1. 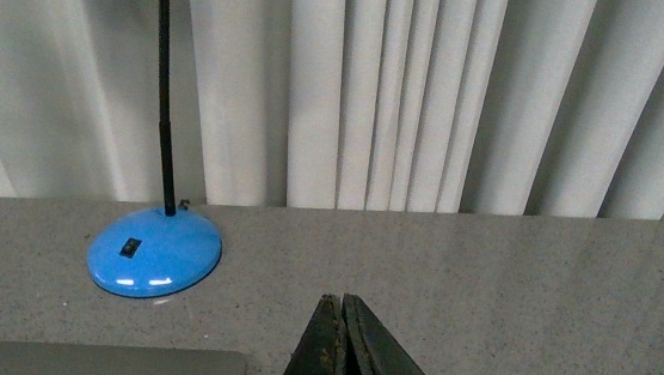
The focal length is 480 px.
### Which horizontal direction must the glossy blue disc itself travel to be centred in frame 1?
right

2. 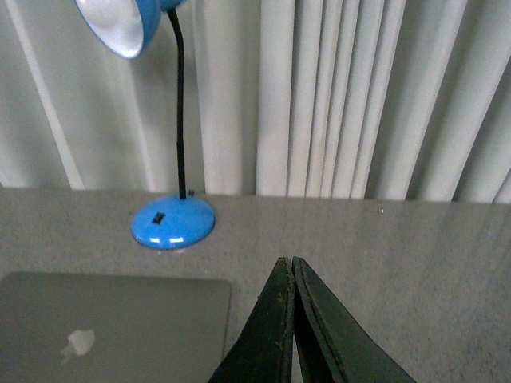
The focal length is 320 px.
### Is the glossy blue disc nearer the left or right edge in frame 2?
left

